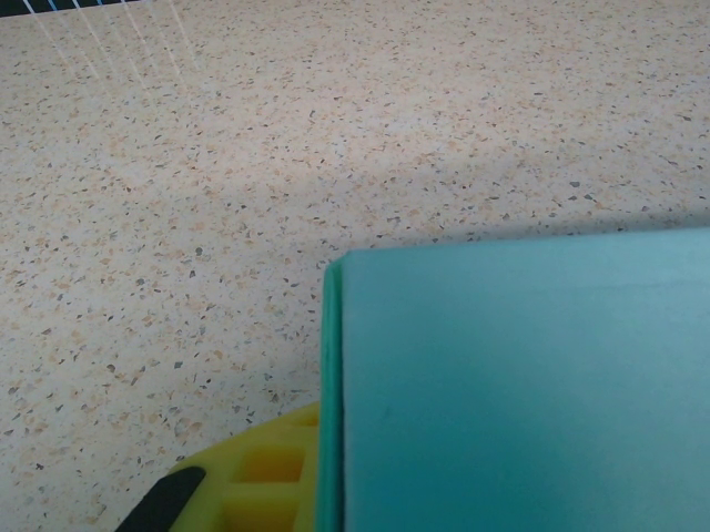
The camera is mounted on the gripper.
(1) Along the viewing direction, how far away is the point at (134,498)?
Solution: That's 5.2 in.
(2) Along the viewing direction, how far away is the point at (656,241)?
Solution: That's 2.1 in.
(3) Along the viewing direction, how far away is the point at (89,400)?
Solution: That's 6.0 in.
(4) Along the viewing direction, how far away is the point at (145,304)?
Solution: That's 6.8 in.
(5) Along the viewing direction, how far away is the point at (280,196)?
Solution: That's 8.0 in.
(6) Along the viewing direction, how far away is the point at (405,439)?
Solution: That's 1.9 in.
